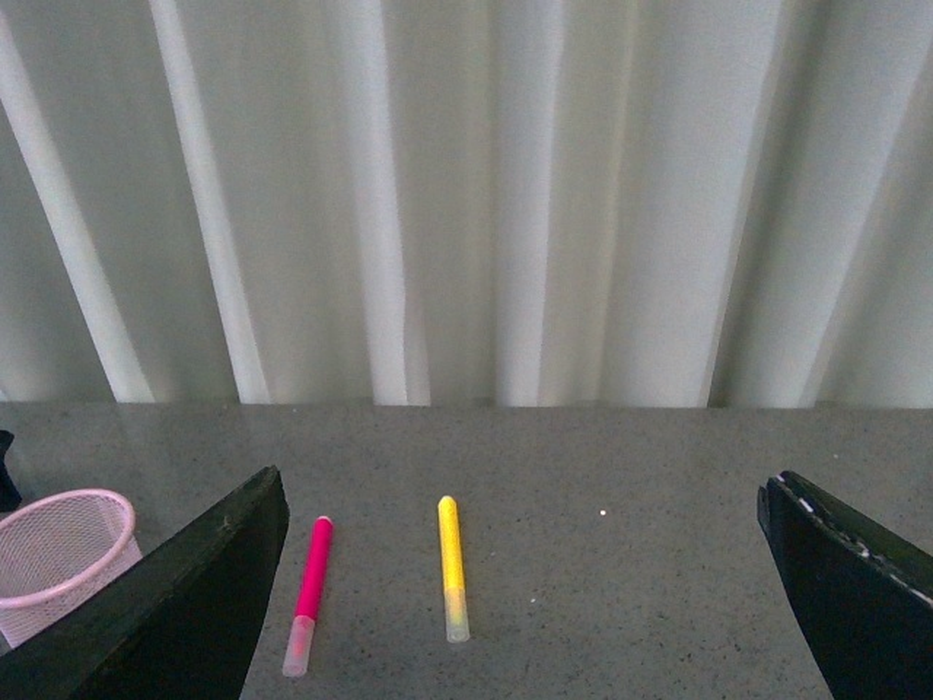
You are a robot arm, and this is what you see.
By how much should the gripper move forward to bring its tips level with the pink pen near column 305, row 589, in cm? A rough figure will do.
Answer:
20 cm.
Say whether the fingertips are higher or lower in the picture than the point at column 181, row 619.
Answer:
Higher.
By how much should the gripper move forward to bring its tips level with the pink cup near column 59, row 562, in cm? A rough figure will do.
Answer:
18 cm.
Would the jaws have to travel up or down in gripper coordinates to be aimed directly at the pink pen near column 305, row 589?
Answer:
Down.
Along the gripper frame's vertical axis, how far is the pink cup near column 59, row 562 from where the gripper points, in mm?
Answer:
Down: 236 mm.
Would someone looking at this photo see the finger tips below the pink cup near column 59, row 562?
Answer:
No.
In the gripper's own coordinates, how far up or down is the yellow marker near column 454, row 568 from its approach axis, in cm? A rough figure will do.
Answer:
Down: 28 cm.
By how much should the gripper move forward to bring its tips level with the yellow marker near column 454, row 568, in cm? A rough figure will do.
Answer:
22 cm.
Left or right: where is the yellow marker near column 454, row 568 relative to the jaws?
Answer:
Left.
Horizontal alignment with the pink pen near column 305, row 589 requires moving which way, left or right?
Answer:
Left.
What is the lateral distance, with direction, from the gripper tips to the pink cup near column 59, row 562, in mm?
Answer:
Left: 276 mm.
